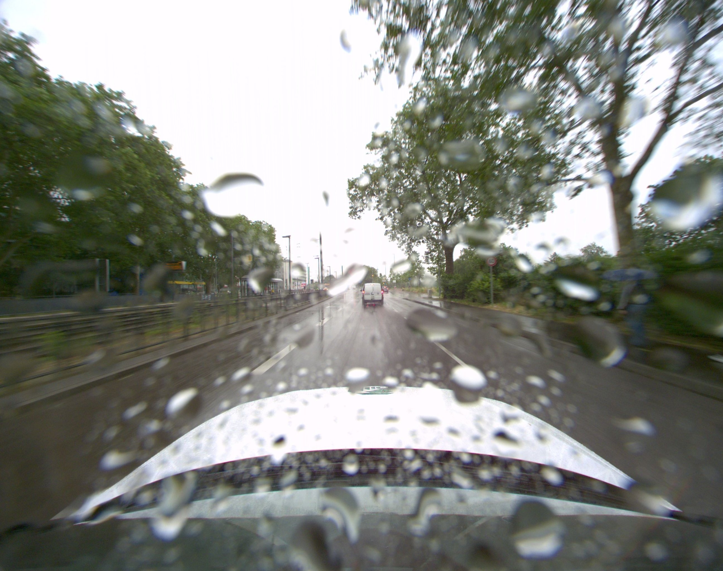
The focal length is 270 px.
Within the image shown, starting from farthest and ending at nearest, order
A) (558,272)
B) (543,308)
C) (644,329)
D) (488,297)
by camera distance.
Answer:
(488,297), (543,308), (558,272), (644,329)

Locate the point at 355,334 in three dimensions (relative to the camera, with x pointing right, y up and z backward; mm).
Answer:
(-355, -1589, -8692)

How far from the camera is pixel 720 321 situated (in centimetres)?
506

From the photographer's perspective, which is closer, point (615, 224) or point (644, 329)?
point (644, 329)

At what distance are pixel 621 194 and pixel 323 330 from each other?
10.0 metres

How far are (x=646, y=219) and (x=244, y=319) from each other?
46.5m

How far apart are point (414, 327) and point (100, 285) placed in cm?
3249

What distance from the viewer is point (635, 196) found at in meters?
7.80

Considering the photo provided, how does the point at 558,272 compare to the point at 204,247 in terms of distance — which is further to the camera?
the point at 204,247

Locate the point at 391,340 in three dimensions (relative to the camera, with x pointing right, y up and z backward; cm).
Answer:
(69, -157, -765)

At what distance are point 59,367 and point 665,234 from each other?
157 feet

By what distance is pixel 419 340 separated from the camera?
25.0 feet

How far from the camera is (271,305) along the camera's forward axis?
13605 millimetres

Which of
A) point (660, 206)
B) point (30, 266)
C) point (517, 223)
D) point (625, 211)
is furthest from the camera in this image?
point (30, 266)

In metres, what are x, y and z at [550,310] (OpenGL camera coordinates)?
(7.70, -1.09, -11.34)

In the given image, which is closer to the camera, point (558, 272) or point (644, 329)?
point (644, 329)

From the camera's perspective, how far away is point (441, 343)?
7110mm

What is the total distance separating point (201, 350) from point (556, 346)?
344 inches

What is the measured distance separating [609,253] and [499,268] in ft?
54.4

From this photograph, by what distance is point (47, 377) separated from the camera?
418cm

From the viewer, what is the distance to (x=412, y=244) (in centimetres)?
3142

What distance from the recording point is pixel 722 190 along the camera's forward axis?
29137mm

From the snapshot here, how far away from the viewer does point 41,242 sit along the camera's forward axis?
1358 inches
